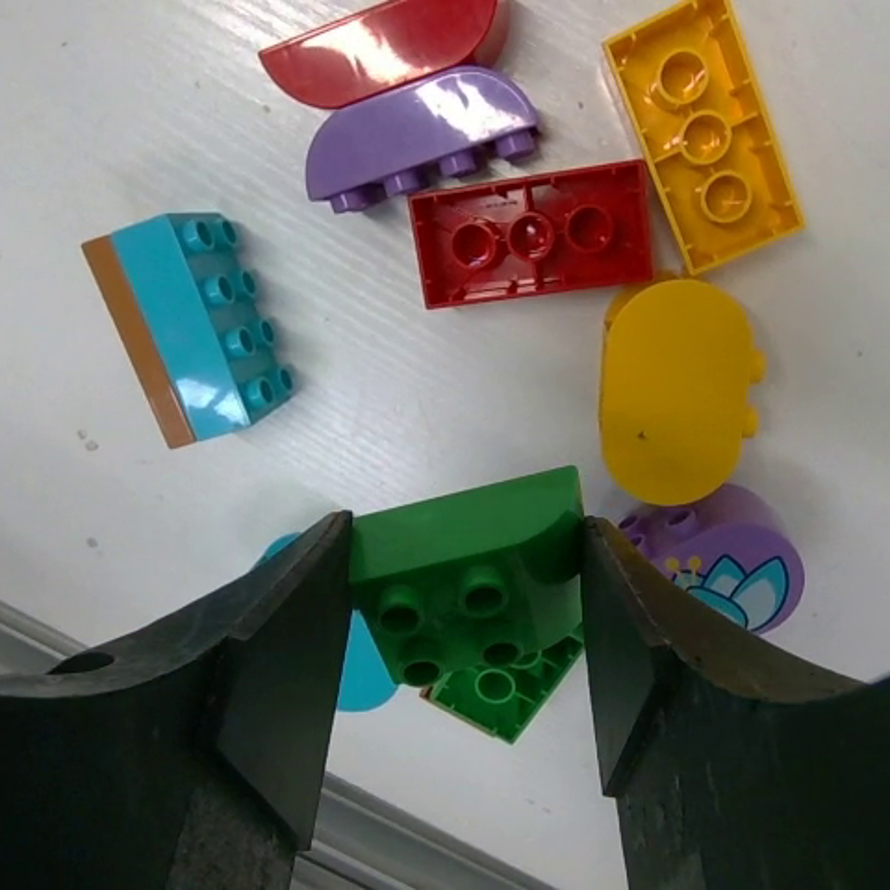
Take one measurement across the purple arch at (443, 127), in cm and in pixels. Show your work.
Actual size ≈ 6.0 cm
Opposite edges: (307, 172), (529, 100)
Size in pixels = √((529 − 307)² + (172 − 100)²) = 233 px
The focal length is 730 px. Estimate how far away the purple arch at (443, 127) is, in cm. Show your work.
Depth = focal length × actual size ÷ size in pixels = 730 × 6.0 ÷ 233 = 18.8 cm
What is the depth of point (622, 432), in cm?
20.2
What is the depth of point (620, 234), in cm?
19.6
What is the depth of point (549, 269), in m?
0.204
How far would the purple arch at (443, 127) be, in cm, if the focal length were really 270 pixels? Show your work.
Depth = focal length × actual size ÷ size in pixels = 270 × 6.0 ÷ 233 = 7.0 cm
